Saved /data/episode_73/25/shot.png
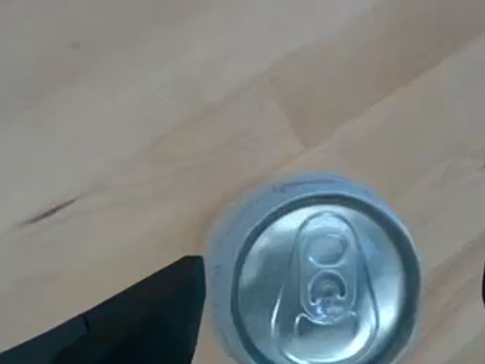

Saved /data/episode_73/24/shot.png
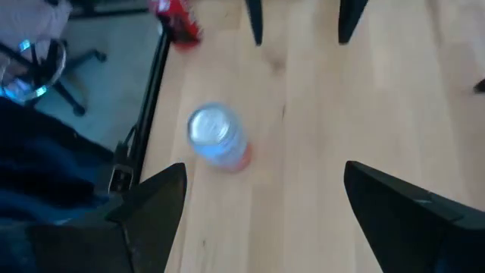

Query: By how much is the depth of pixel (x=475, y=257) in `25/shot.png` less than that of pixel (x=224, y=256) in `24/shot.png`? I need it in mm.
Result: 88
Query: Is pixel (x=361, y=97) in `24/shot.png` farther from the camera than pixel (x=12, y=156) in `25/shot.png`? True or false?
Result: True.
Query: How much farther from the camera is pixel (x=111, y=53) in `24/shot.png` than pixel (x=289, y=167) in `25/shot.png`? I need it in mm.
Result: 1404
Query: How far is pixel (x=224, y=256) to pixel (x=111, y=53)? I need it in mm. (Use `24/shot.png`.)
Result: 1721
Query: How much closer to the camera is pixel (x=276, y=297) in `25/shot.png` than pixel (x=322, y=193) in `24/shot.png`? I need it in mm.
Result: 225
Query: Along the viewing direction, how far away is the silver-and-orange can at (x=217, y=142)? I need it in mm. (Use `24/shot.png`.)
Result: 276
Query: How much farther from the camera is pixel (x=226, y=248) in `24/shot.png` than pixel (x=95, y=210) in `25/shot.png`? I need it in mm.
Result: 109
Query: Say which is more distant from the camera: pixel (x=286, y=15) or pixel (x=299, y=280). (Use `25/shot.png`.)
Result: pixel (x=286, y=15)
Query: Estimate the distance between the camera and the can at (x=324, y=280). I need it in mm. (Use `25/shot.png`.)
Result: 126
